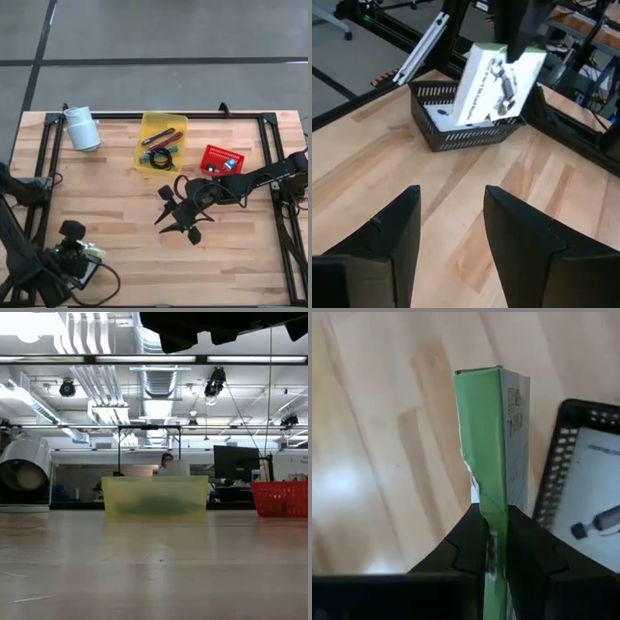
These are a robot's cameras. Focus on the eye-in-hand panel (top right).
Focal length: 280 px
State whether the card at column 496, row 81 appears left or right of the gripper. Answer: Easy: right.
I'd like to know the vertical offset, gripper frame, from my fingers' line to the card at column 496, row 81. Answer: That's 0.020 meters up, gripper frame.
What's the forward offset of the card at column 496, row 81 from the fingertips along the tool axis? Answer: It's 0.224 meters.
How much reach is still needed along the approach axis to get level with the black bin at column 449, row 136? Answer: Roughly 0.255 meters.
